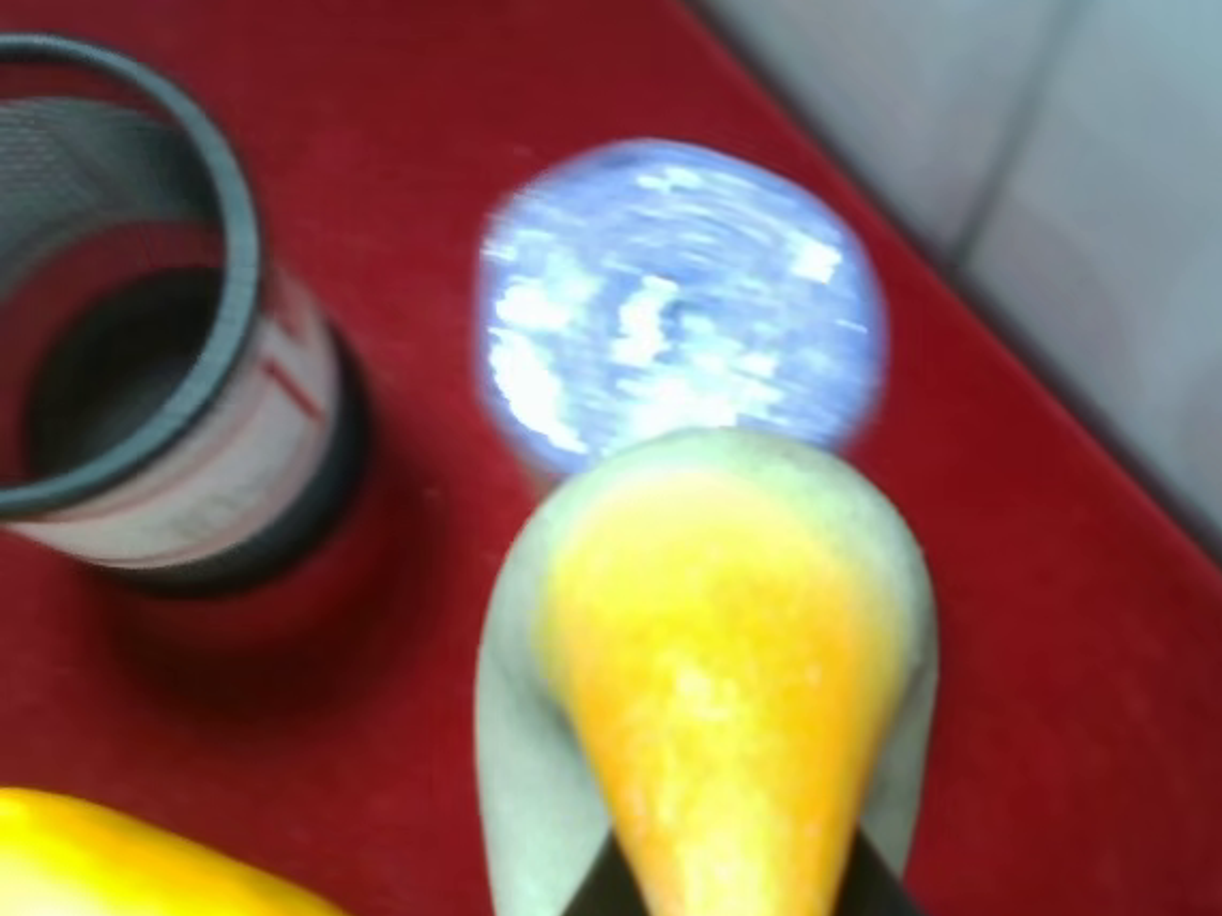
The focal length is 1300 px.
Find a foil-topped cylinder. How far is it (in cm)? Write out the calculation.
Position in the image: (681, 294)
Endpoints: (479, 321), (871, 280)
Span in pixels = sqrt((871 - 479)^2 + (321 - 280)^2) = 394 px
Physical span: about 6.4 cm
Depth = focal length * physical span / span in pixels = 1300 * 6.4 / 394 = 21.1 cm
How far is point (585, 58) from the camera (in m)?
0.34
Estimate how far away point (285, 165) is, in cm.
33.4
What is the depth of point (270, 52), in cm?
34.1
